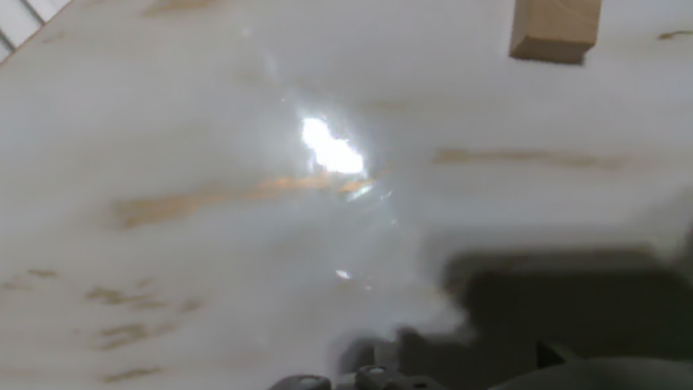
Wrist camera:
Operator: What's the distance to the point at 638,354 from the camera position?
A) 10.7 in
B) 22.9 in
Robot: A
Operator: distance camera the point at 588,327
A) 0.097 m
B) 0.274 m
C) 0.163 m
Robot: B
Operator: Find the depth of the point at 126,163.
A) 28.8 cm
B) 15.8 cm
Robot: A
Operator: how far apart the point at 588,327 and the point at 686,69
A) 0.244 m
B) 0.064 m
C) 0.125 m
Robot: C
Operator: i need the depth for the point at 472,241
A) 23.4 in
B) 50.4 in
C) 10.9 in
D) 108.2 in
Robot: C
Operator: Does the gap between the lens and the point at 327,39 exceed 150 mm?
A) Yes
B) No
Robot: A
